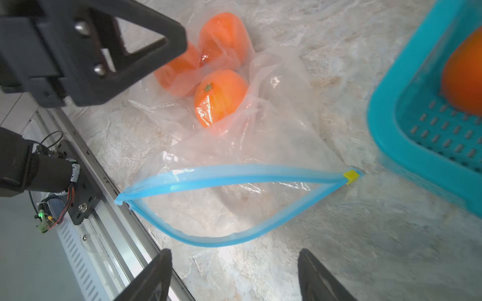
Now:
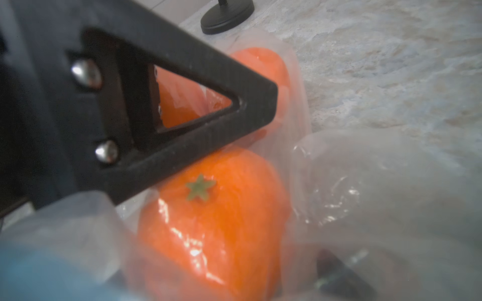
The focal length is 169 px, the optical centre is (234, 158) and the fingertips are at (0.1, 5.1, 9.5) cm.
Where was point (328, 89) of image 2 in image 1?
[289, 26]
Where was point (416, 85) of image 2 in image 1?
[336, 17]
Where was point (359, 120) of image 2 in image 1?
[304, 46]
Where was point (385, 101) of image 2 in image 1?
[319, 31]
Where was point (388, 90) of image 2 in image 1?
[322, 22]
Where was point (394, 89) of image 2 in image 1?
[325, 21]
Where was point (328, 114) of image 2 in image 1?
[288, 44]
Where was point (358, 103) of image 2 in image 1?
[305, 34]
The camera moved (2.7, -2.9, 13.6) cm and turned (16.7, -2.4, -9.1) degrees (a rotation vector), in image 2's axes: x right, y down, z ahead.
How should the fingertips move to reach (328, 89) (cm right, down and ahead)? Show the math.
In image 1: (289, 26)
Lens distortion: small
Corrected for the turn = (289, 26) rotated by (-16.7, 2.4, 9.1) degrees = (302, 100)
Parallax in x = 302 - 328 = -26 px
Pixels from centre = 302 - 234 = 68 px
Depth = (focal length · move right - pixels from centre · move ahead) / parallax = (169 · 2.7 - 68 · 13.6) / (-26) = (456.3 - 924.8) / (-26) = -468.5 / (-26) = 18.0 cm
Right of the camera ≈ 10.1 cm
Down from the camera ≈ -6.9 cm
Offset = (right, down, depth) - fingertips = (10.1, -6.9, 18.0) - (0.1, 5.1, 9.5) = (10.0, -12.0, 8.5) cm
Between the fingers? no
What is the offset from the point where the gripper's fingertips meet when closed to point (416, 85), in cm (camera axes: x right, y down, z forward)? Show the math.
In image 1: (336, 17)
Lens distortion: small
Corrected for the turn = (336, 17) rotated by (-16.7, 2.4, 9.1) degrees = (344, 98)
Parallax in x = 344 - 416 = -72 px
Pixels from centre = 344 - 234 = 110 px
Depth = (focal length · move right - pixels from centre · move ahead) / parallax = (169 · 2.7 - 110 · 13.6) / (-72) = (456.3 - 1496) / (-72) = -1039.7 / (-72) = 14.4 cm
Right of the camera ≈ 15.6 cm
Down from the camera ≈ -5.8 cm
Offset = (right, down, depth) - fingertips = (15.6, -5.8, 14.4) - (0.1, 5.1, 9.5) = (15.5, -10.9, 4.9) cm
Between the fingers? no
